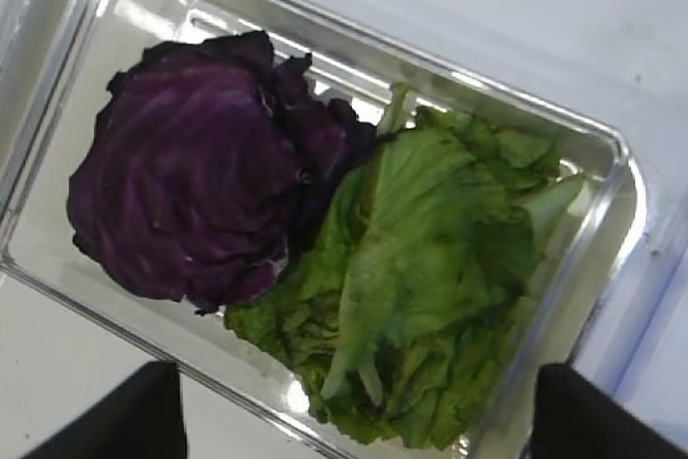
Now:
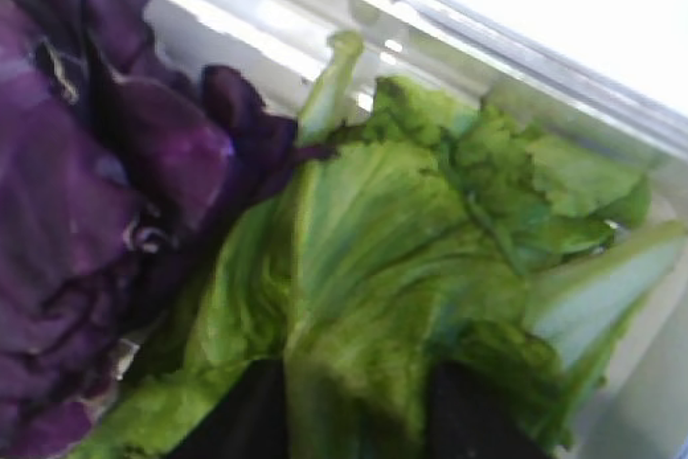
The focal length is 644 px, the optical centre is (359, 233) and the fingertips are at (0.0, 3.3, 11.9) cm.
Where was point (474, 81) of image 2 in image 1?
[467, 105]
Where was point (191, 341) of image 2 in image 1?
[318, 245]
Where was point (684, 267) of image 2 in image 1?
[584, 196]
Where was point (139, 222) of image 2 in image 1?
[302, 170]
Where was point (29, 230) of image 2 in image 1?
[253, 172]
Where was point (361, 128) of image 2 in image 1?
[408, 130]
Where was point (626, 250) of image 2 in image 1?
[553, 185]
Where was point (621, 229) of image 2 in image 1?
[548, 177]
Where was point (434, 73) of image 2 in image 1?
[446, 103]
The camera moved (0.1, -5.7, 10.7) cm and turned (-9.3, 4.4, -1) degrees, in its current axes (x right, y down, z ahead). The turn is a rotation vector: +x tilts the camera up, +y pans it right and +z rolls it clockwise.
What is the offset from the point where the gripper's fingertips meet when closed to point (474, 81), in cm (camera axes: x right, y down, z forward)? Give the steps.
Match in image 1: (467, 105)
Lens distortion: small
With the camera's turn undone = (467, 105) rotated by (9.3, -4.4, 1) degrees = (424, -5)
Shift in y = -5 - 81 = -86 px
Pixels from centre = -5 - 233 = -238 px
Depth = (focal length * move down - pixels from centre * move ahead) / shift = (644 * (-5.7) - (-238) * 10.7) / (-86) = (-3670.8 - (-2546.6)) / (-86) = -1124.2 / (-86) = 13.1 cm
Right of the camera = (x - centre x) * depth / focal length = (474 - 359) * 13.1 / 644 = 2.3 cm
Down from the camera = (y - centre y) * depth / focal length = (81 - 233) * 13.1 / 644 = -3.1 cm
From the fingertips = (right, down, depth) - fingertips = (2.3, -3.1, 13.1) - (0.0, 3.3, 11.9) = (2.3, -6.4, 1.2) cm
Between the fingers? no
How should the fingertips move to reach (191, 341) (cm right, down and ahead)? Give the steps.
Match in image 1: (318, 245)
Lens distortion: small
With the camera's turn undone = (318, 245) rotated by (9.3, -4.4, 1) degrees = (268, 138)
Shift in y = 138 - 341 = -203 px
Pixels from centre = 138 - 233 = -95 px
Depth = (focal length * move down - pixels from centre * move ahead) / shift = (644 * (-5.7) - (-95) * 10.7) / (-203) = (-3670.8 - (-1016.5)) / (-203) = -2654.3 / (-203) = 13.1 cm
Right of the camera = (x - centre x) * depth / focal length = (191 - 359) * 13.1 / 644 = -3.4 cm
Down from the camera = (y - centre y) * depth / focal length = (341 - 233) * 13.1 / 644 = 2.2 cm
From the fingertips = (right, down, depth) - fingertips = (-3.4, 2.2, 13.1) - (0.0, 3.3, 11.9) = (-3.4, -1.1, 1.2) cm
Between the fingers? no
